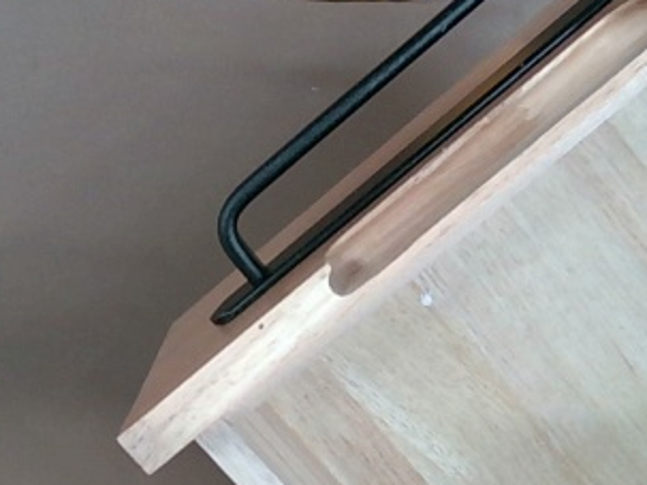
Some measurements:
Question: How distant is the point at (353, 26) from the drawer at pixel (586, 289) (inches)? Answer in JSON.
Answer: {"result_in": 9.9}

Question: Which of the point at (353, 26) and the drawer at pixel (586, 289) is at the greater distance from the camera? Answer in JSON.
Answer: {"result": "point at (353, 26)"}

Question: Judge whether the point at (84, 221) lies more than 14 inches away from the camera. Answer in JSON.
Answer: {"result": true}

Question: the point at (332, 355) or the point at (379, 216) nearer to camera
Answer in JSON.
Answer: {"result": "point at (379, 216)"}

